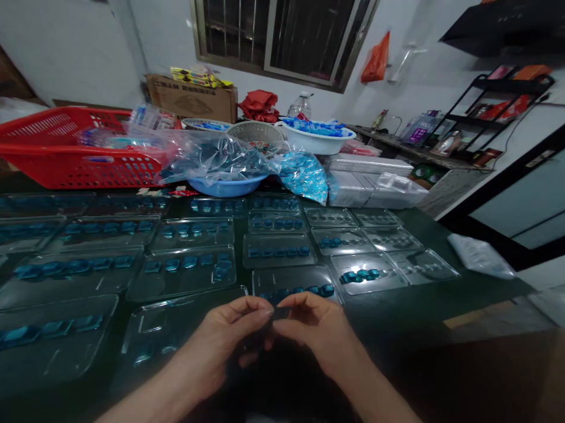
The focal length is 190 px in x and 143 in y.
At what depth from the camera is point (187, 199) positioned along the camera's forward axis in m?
0.540

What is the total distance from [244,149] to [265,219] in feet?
0.855

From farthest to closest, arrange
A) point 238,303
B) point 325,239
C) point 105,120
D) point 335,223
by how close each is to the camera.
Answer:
point 105,120 → point 335,223 → point 325,239 → point 238,303

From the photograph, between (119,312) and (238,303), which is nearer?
(238,303)

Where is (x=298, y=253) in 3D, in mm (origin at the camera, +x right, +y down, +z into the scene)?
(37, 123, 416)

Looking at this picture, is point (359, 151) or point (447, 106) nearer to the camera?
point (359, 151)

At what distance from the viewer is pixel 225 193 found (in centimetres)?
52.2

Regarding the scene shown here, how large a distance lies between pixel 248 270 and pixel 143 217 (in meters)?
0.297

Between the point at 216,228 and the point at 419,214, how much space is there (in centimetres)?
75.2

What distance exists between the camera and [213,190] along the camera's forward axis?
502mm

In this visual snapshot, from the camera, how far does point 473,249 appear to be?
47.9cm

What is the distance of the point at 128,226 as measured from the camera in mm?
424

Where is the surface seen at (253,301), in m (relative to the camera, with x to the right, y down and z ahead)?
(-0.035, 0.149, 0.240)

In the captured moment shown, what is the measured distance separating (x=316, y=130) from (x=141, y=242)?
0.621 m

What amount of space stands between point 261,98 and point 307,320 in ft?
4.535

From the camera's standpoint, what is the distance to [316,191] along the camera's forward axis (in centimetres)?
60.7

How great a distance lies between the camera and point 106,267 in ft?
1.126

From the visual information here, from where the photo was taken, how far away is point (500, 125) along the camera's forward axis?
1.148 metres

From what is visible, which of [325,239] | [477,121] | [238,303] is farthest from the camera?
[477,121]

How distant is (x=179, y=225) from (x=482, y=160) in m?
1.927

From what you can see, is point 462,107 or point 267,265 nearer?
point 267,265

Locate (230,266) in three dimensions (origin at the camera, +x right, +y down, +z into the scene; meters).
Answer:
(-0.097, 0.137, 0.365)

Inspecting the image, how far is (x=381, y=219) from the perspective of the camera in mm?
582
